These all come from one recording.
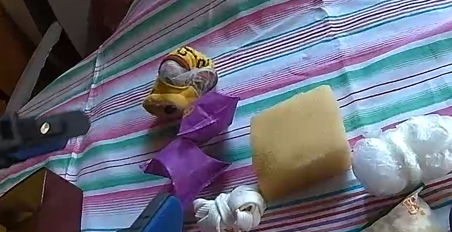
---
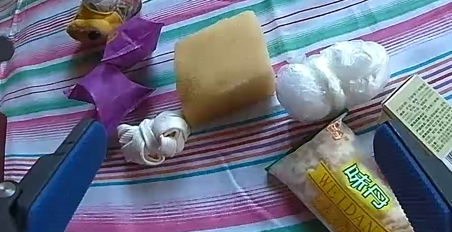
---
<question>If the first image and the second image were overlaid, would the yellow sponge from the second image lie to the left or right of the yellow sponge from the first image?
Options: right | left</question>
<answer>left</answer>
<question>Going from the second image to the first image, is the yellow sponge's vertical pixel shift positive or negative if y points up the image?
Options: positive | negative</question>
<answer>negative</answer>
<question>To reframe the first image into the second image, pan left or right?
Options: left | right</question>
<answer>right</answer>
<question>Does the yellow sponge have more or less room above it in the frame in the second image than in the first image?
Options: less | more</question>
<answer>less</answer>
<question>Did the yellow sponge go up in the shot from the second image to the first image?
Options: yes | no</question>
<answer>no</answer>
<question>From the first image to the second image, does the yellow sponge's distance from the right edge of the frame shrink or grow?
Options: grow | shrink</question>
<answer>grow</answer>
